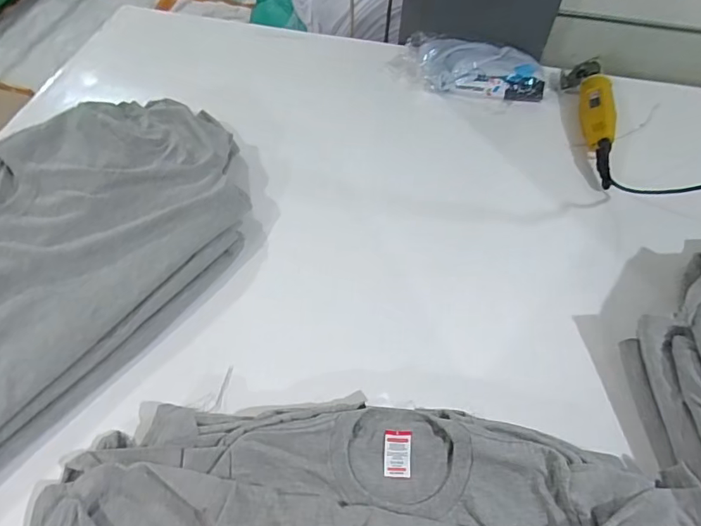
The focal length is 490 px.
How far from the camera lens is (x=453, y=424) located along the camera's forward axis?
56.0 cm

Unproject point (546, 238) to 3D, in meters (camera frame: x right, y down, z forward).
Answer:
(0.322, -0.040, 0.784)

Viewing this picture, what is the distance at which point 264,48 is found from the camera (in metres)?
1.080

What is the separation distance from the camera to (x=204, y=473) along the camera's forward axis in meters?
0.527

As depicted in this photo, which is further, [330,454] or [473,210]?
[473,210]

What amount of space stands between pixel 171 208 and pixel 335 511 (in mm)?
456

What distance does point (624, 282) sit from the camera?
73.4cm

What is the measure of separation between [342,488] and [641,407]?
389 millimetres

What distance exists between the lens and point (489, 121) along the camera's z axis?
3.172 ft

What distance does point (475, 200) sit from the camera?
2.762 ft

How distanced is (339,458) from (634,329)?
1.461 ft

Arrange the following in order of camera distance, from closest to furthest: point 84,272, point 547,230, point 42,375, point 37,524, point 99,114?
point 37,524 → point 42,375 → point 84,272 → point 99,114 → point 547,230

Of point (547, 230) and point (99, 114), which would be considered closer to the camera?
point (99, 114)

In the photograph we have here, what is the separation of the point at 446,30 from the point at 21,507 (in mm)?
1096

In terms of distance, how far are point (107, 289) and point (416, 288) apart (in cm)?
43.0

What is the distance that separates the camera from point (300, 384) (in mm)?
664

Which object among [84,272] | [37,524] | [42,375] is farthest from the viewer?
[84,272]

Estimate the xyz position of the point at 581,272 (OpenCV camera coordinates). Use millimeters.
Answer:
(362, 14, 744)

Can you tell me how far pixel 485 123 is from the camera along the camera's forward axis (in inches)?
37.99

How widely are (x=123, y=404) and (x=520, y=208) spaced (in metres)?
0.669

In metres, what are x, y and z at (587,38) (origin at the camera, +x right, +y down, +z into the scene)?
(0.588, -0.553, 1.176)

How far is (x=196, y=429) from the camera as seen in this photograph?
55.7 cm
